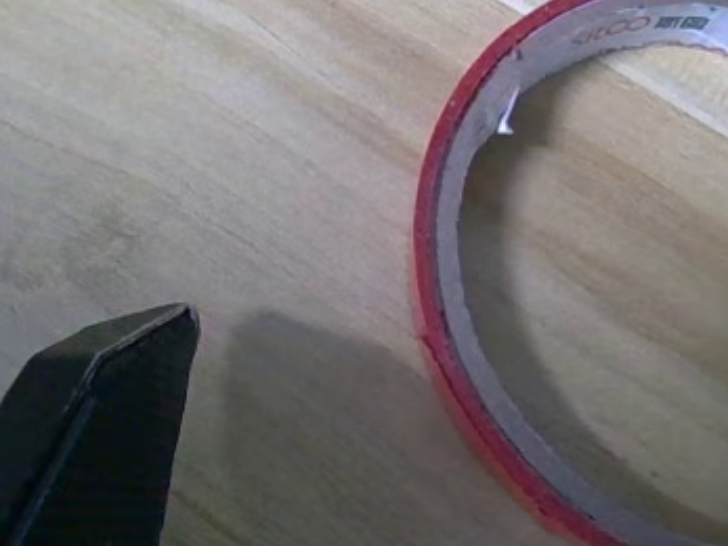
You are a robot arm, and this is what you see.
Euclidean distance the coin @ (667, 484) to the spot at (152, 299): No coin in this image
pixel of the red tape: (666, 19)
